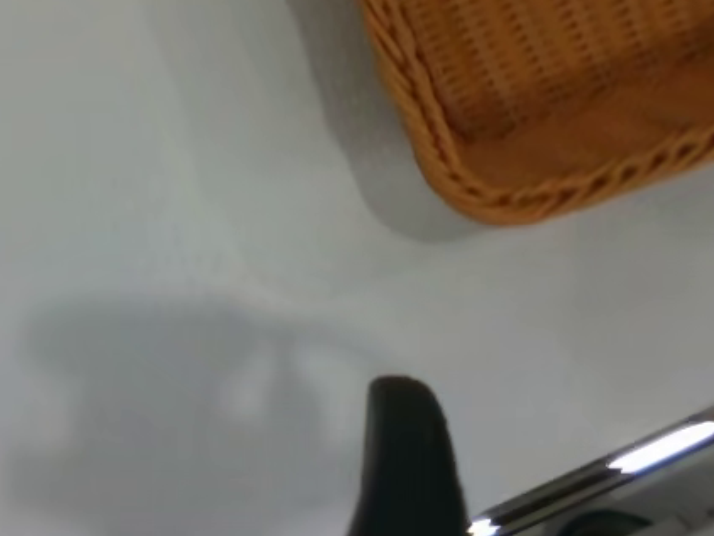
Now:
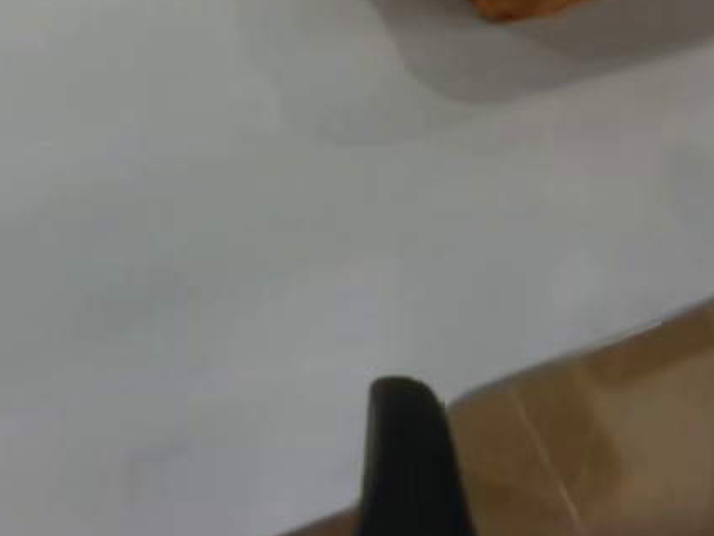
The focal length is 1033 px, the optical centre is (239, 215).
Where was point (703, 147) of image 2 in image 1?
[655, 282]
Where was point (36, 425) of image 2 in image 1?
out of view
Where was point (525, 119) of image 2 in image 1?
[484, 258]
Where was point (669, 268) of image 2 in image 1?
[614, 413]
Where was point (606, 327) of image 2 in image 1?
[553, 477]
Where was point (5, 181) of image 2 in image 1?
out of view
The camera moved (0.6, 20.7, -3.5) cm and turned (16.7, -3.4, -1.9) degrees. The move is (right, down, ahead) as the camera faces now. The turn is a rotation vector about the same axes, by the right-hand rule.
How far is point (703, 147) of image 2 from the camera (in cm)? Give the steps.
In image 1: (655, 282)
Lens distortion: small
Corrected for the turn = (655, 282) rotated by (-16.7, 3.4, 1.9) degrees = (752, 623)
Parallax in y = 623 − 147 = 476 px
Pixels from centre = 623 − 215 = 408 px
Depth = (focal length × move down − pixels from centre × move ahead) ÷ parallax = (1033 × 20.7 − 408 × (-3.5)) ÷ 476 = (21383.1 − (-1428)) ÷ 476 = 22811.1 ÷ 476 = 47.9 cm
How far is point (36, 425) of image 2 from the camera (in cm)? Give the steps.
In image 1: out of view, so can't triangulate
Estimated depth ≈ 42.6 cm
